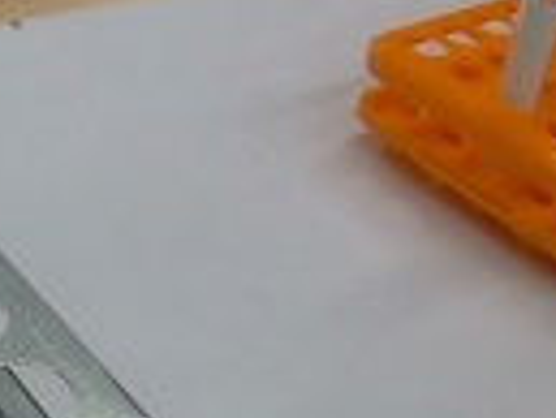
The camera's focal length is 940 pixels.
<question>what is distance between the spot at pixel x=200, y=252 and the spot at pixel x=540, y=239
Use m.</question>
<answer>0.120 m</answer>
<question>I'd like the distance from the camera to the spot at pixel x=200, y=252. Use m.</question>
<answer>0.319 m</answer>
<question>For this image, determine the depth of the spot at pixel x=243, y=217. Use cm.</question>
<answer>33.8 cm</answer>
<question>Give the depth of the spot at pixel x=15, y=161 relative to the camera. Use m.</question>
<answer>0.340 m</answer>
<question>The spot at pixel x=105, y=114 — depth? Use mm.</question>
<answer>377 mm</answer>
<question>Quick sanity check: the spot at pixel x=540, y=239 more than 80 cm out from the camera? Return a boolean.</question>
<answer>false</answer>
